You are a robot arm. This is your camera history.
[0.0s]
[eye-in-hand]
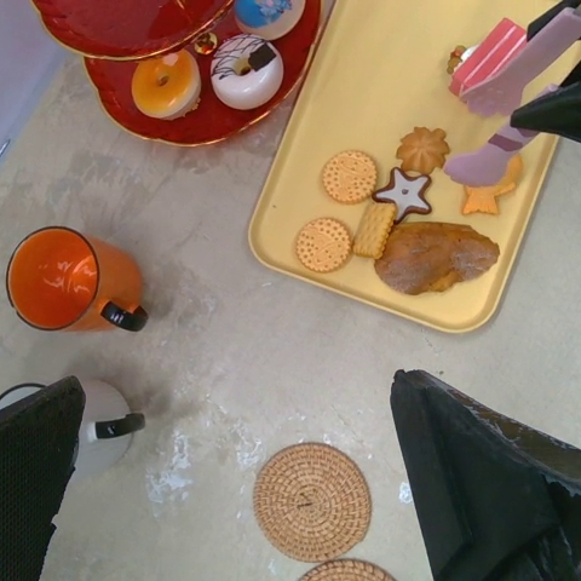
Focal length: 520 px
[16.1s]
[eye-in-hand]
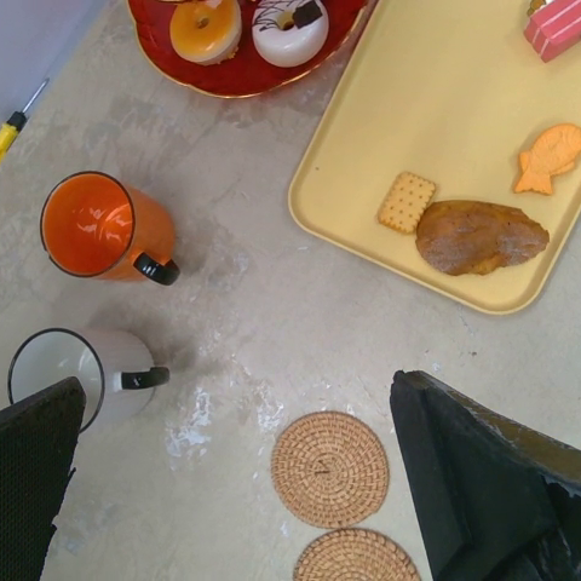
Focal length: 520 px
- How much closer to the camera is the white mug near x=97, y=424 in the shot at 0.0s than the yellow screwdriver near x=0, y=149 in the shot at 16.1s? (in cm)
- 14.5 cm
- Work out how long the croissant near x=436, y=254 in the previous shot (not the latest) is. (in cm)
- 9.6 cm
